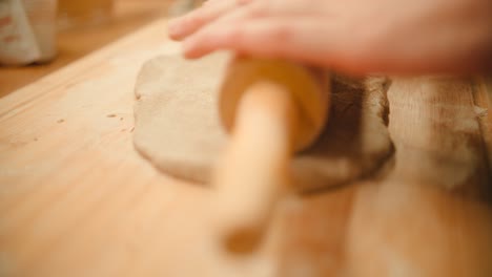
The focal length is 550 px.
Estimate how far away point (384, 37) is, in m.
0.283
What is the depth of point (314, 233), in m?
0.309
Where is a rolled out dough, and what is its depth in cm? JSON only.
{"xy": [203, 137], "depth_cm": 37.5}
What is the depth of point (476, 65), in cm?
28.4
